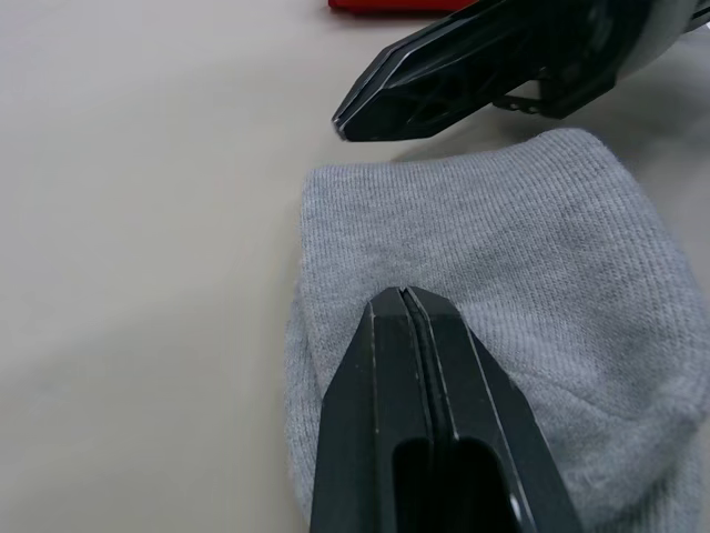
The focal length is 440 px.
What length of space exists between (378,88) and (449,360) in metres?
0.09

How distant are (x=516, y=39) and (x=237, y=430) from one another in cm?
13.1

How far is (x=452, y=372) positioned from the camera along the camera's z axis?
0.07m

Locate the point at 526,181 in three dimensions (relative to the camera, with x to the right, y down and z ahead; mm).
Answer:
(44, -22, 113)

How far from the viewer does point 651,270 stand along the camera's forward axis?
0.09 m

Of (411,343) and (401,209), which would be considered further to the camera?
(401,209)

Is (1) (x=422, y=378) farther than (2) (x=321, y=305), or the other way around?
(2) (x=321, y=305)

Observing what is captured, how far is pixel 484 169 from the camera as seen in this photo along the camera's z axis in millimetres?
120

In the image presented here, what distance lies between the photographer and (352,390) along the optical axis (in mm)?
66

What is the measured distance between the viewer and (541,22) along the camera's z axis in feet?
0.42

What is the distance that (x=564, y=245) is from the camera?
10.0cm

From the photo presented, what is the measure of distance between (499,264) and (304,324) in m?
0.05

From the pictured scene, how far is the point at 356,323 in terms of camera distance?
3.60 inches

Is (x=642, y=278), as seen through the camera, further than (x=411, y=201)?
No

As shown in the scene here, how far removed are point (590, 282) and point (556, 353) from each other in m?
0.02

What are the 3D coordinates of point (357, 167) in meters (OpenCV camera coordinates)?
(0.001, -0.029, 0.130)

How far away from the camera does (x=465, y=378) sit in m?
0.06

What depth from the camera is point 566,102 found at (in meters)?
0.14

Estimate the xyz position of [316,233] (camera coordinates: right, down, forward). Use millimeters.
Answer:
(-10, -8, 114)

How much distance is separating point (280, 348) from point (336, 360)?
0.02 meters

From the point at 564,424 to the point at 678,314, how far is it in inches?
1.18
